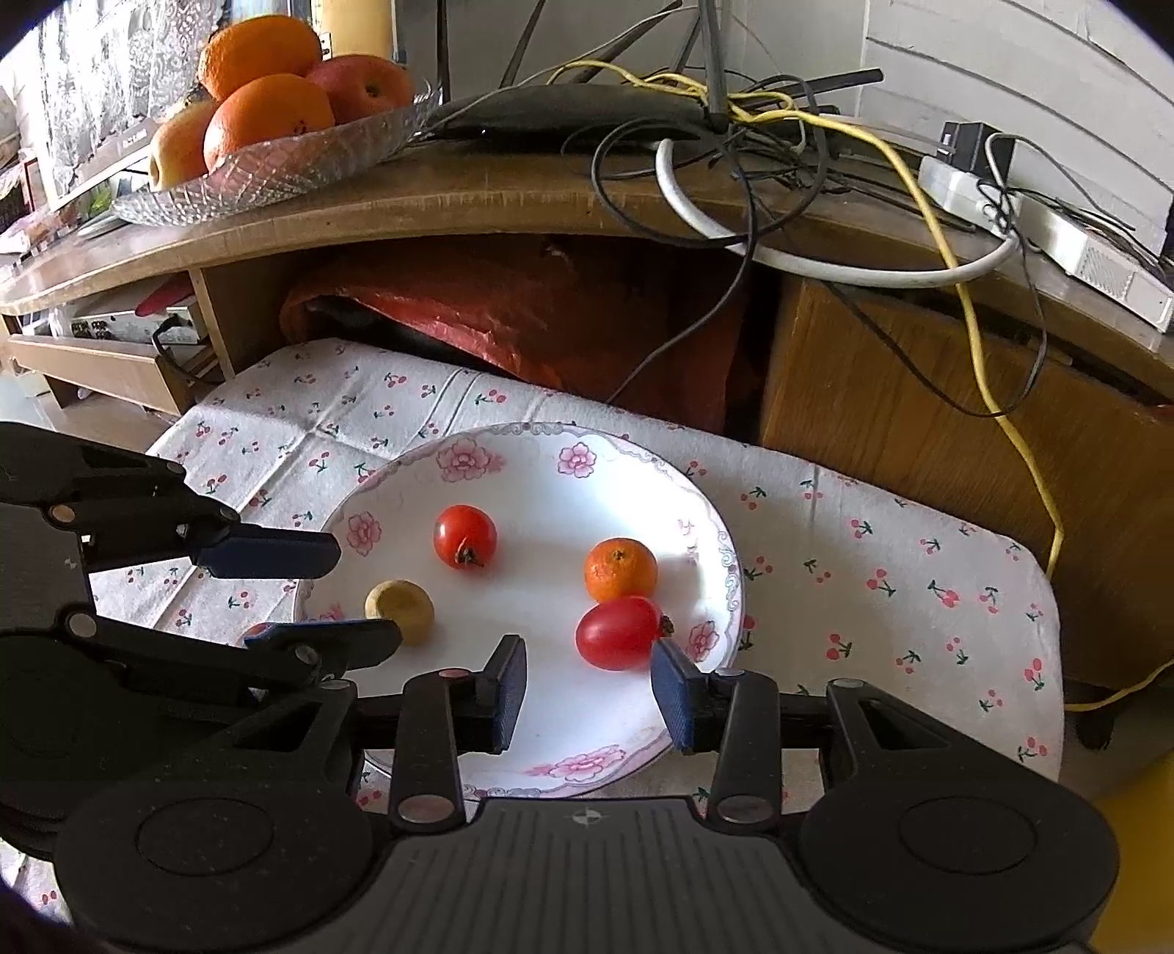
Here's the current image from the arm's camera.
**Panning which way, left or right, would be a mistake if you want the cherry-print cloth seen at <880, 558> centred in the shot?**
Left

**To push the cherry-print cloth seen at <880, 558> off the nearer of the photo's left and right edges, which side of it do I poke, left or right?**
Left

